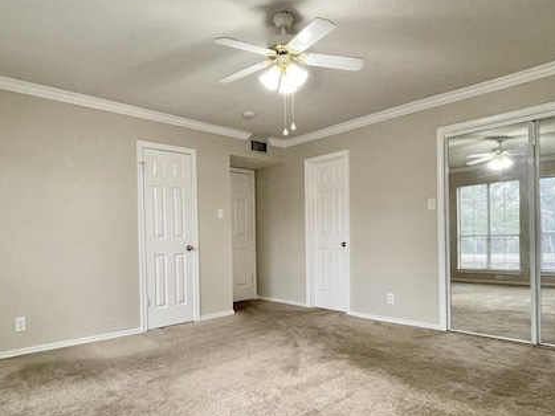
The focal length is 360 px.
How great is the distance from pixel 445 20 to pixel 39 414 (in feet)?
12.4

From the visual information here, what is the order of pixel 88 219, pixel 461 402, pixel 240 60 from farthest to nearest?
pixel 88 219 → pixel 240 60 → pixel 461 402

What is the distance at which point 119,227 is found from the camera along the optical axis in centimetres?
405

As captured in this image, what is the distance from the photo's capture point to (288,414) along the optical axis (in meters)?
2.21

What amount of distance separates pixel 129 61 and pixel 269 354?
2.87m

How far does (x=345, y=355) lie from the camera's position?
10.8 ft

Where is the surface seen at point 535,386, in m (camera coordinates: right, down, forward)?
(1.83, 1.27, 2.62)

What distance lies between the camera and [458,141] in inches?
163

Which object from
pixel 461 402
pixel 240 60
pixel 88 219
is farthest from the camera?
pixel 88 219

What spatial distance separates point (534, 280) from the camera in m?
3.61

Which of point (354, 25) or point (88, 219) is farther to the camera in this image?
point (88, 219)

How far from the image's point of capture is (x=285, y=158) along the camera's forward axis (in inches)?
233

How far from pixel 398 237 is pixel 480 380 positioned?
6.56ft

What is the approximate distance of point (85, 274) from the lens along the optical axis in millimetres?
3740

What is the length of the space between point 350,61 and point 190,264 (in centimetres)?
319

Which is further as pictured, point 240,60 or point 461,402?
point 240,60

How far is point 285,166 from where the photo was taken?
593 centimetres

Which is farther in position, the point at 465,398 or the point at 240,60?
the point at 240,60

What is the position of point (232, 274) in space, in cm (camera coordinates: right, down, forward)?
(-71, 104, 555)

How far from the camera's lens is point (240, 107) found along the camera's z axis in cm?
428

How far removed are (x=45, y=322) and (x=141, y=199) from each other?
5.26 feet

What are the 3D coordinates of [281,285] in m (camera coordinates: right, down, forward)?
(0.05, 1.28, 5.93)

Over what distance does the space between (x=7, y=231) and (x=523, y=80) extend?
5.12 metres
